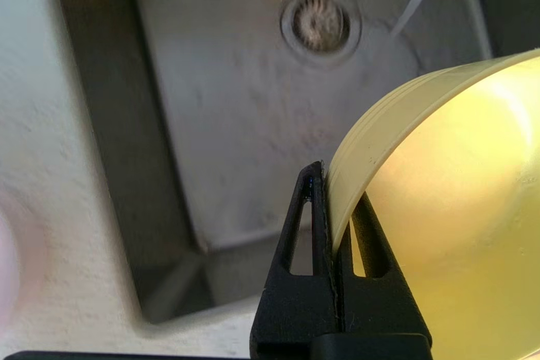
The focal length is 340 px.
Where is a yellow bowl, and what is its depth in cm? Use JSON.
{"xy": [478, 155], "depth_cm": 16.6}
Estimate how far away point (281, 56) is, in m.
0.458
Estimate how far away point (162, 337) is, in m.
0.228
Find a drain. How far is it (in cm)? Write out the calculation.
Pixel: (321, 22)
Endpoints: (281, 32), (360, 32)
Size in pixels = 360 - 281 = 79 px
Real size ~ 11.1 cm
Depth = focal length * real size / size in pixels = 340 * 11.1 / 79 = 47.8 cm
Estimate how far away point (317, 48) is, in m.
0.465
